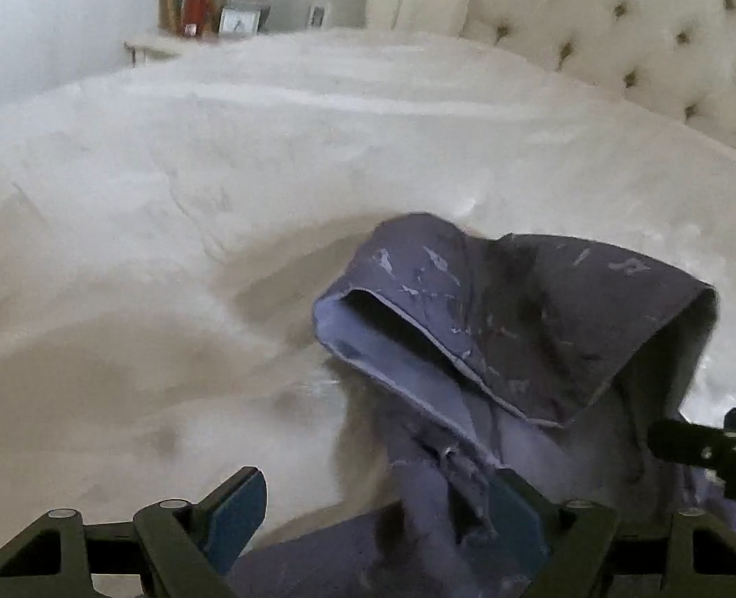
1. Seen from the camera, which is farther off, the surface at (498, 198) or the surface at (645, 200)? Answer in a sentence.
In this photo, of the surface at (498, 198) and the surface at (645, 200), the more distant one is the surface at (645, 200).
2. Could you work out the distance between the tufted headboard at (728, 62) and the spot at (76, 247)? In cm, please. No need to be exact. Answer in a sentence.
Taking depth into account, the tufted headboard at (728, 62) and the spot at (76, 247) are 125 cm apart.
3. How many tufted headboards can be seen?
Just one.
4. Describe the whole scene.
A crumpled, dark bluish-purple garment with small light marks lies on a large bed with a pale cover. Behind the bed are a tufted headboard on the right and a small light-coloured surface holding a few items on the left. Black gripper parts with blue pads show along the bottom edge.
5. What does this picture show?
A dark bluish-purple piece of clothing that looks hooded lies on a pale bed, with parts of a gripper at the bottom of the view.
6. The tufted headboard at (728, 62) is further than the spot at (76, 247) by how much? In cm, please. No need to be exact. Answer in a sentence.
The extra depth of the tufted headboard at (728, 62) over the spot at (76, 247) is 60 cm.
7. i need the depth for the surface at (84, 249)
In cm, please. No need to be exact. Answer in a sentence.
The distance from the camera to the surface at (84, 249) is 26 cm.
